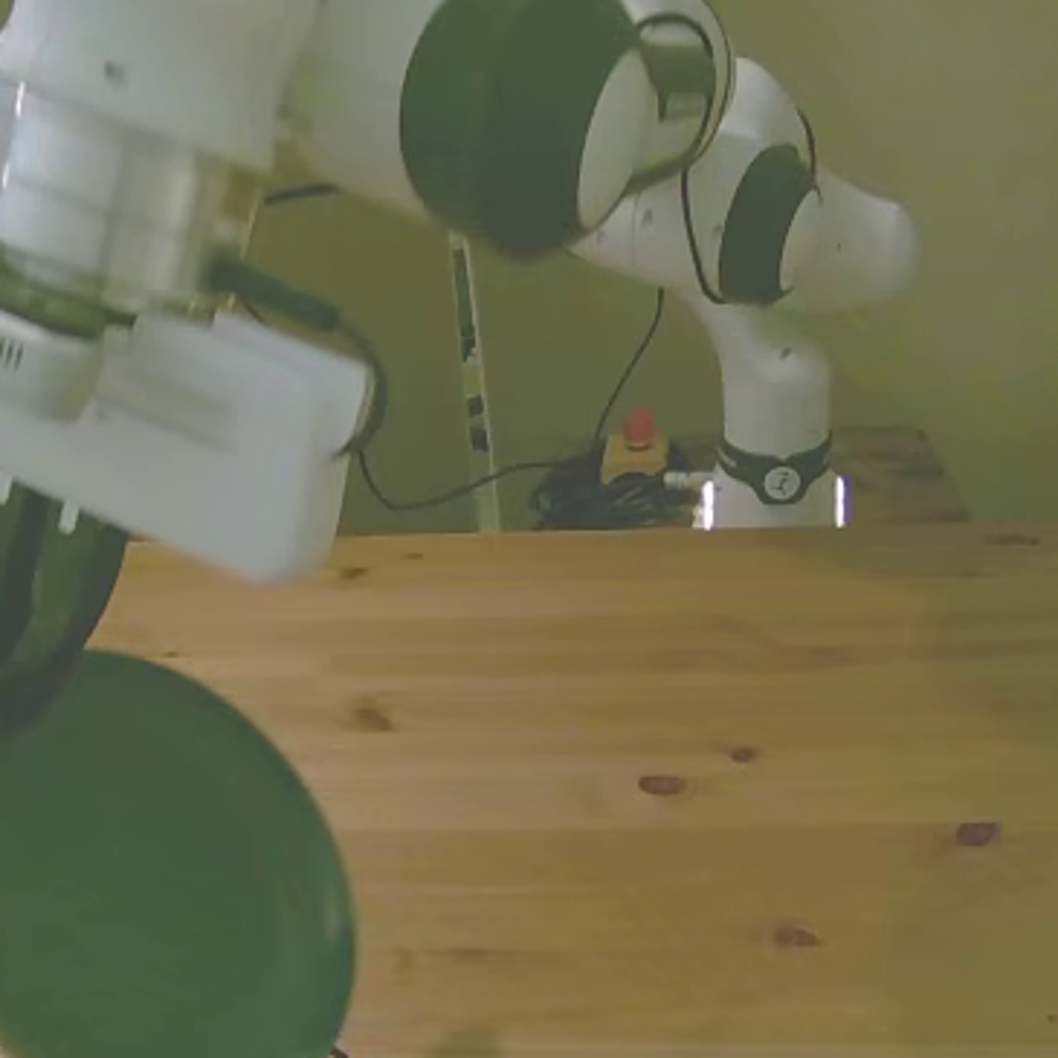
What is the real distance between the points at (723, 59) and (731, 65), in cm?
2.0
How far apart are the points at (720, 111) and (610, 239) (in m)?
0.13
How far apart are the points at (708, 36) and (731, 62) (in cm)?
4.0
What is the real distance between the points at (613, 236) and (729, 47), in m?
0.15
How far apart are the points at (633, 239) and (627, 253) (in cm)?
1.5
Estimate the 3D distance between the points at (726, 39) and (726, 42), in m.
0.003
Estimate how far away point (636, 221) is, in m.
0.75
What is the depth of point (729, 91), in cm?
67.1
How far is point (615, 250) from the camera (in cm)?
77.7
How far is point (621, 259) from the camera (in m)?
0.78
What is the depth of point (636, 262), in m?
0.78
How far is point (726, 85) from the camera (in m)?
0.66
